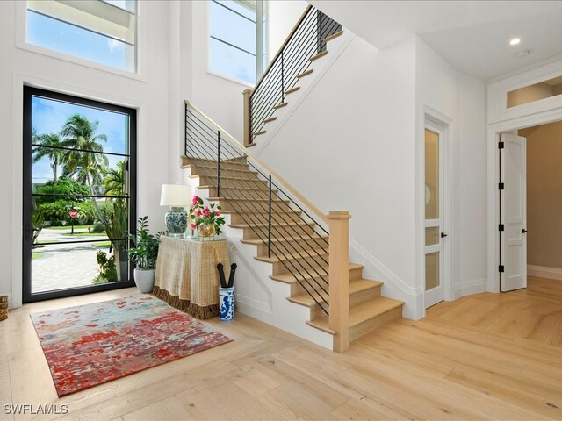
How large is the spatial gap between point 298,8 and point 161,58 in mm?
3090

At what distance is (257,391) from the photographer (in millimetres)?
2031

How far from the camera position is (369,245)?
3750 mm

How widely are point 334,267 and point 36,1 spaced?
480 centimetres

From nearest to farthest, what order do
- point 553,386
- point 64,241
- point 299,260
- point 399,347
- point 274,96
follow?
point 553,386, point 399,347, point 299,260, point 64,241, point 274,96

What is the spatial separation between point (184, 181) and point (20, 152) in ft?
6.16

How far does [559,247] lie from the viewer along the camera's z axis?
16.8ft

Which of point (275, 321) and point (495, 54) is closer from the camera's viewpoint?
point (275, 321)

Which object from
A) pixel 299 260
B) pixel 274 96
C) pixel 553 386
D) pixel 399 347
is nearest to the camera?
pixel 553 386

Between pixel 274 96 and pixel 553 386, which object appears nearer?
pixel 553 386

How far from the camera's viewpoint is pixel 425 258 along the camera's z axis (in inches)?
142

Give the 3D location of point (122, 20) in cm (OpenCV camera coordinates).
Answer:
(-232, -279, 473)

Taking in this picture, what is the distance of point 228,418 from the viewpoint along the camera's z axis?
5.81 ft

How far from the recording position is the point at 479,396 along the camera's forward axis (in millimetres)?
1988

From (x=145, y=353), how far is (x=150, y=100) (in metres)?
3.74

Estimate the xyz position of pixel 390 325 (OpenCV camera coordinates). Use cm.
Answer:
(107, 113, 315)

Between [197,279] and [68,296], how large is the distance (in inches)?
79.8

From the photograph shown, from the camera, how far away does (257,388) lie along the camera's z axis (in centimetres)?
206

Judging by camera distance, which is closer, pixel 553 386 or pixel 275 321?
pixel 553 386

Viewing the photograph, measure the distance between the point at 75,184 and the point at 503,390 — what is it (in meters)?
4.93

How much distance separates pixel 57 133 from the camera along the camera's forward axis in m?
4.16

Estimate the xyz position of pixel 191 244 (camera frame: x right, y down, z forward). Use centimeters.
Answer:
(-97, 37, 351)

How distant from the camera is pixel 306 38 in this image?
18.0ft
